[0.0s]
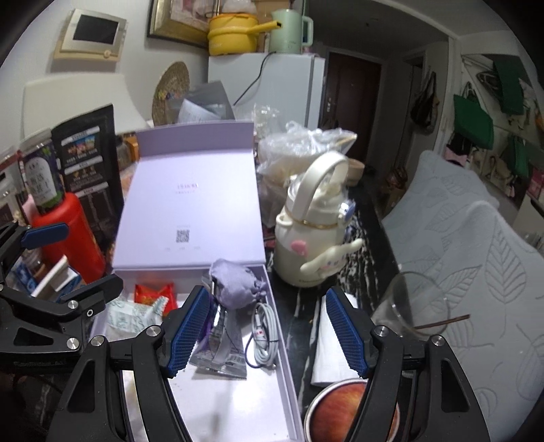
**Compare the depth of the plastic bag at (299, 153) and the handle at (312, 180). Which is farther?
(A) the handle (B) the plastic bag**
(B)

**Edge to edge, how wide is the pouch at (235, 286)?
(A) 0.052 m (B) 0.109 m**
(A)

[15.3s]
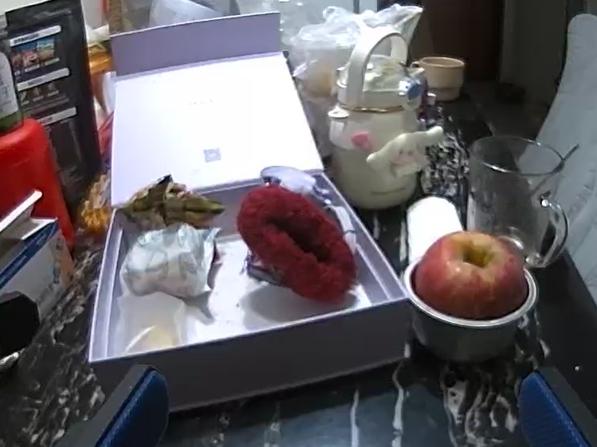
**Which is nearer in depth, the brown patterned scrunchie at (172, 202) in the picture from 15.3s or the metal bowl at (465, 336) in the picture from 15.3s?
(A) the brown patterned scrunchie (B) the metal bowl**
(B)

